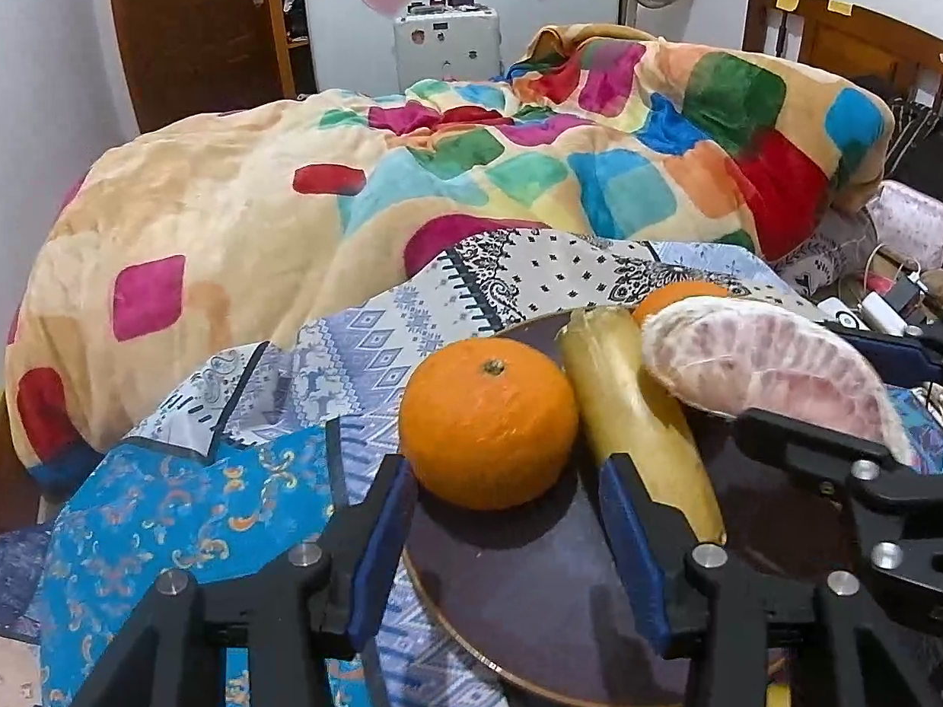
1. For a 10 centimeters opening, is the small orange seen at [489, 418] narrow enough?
Yes.
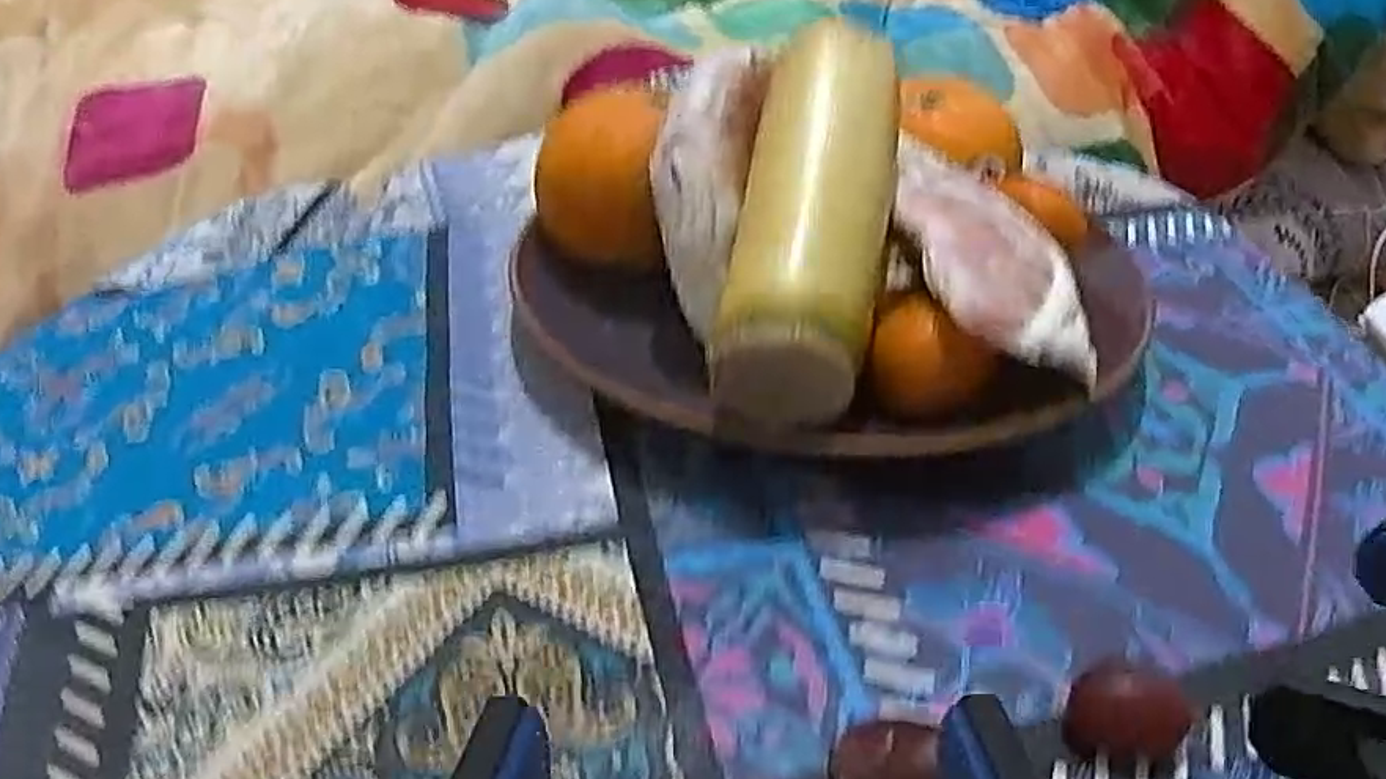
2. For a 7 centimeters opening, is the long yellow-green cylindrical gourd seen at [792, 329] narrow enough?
Yes.
